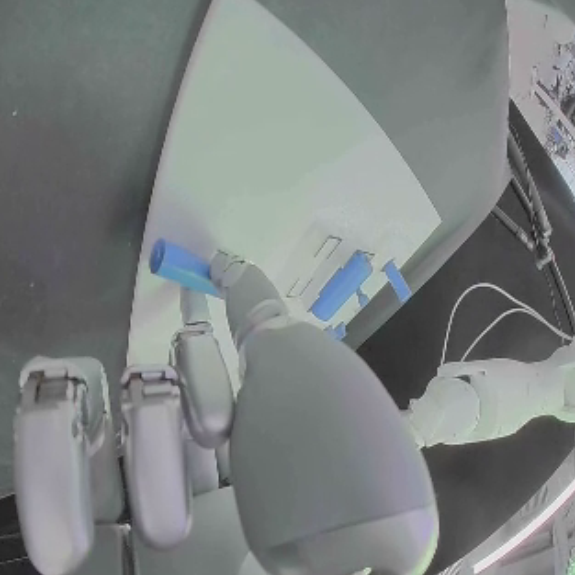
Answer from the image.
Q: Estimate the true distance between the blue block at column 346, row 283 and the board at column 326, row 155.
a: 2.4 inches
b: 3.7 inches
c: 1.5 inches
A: b
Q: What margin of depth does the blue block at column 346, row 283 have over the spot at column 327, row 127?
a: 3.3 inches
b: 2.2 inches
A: a
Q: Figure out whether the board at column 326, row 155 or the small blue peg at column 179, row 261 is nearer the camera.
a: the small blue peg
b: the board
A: a
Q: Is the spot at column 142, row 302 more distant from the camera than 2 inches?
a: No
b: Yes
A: b
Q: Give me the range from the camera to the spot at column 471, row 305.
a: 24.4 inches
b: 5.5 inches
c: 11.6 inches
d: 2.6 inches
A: a
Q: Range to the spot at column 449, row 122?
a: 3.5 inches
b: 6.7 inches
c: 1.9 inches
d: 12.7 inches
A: b
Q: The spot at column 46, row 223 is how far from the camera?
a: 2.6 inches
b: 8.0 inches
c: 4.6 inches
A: a
